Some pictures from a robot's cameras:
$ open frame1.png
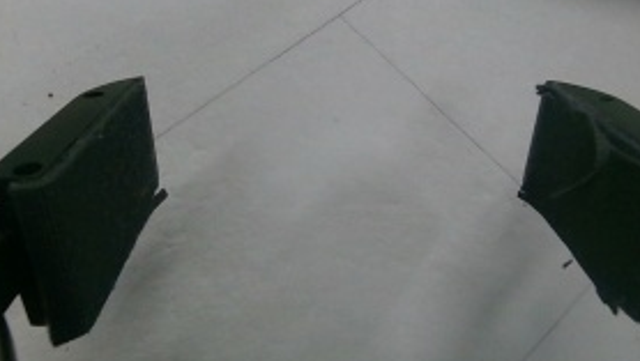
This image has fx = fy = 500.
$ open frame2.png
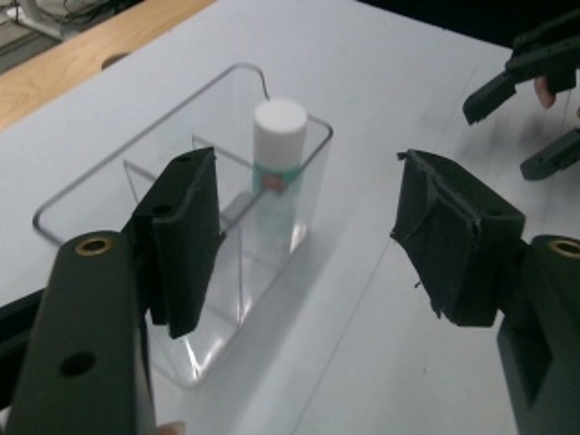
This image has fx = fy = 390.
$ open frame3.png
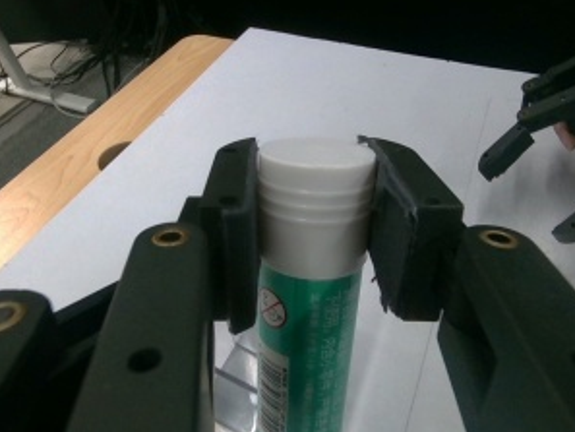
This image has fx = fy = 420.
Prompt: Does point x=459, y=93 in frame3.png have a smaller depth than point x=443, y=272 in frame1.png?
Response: No.

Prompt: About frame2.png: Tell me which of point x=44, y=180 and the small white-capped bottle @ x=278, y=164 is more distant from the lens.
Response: Point x=44, y=180.

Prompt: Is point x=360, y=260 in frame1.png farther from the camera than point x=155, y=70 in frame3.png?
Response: No.

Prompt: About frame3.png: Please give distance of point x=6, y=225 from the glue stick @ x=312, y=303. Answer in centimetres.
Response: 37.1 centimeters.

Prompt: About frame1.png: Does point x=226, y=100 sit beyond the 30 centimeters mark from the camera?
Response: No.

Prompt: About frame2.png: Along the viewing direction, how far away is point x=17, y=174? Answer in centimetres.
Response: 28.1 centimeters.

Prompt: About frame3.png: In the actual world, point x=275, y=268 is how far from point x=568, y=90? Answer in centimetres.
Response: 27.5 centimeters.

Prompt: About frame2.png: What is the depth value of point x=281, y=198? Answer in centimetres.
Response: 17.9 centimeters.

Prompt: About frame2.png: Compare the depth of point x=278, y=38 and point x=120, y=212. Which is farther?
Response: Point x=278, y=38.

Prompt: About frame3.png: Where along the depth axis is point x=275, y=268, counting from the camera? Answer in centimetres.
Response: 9.4 centimeters.

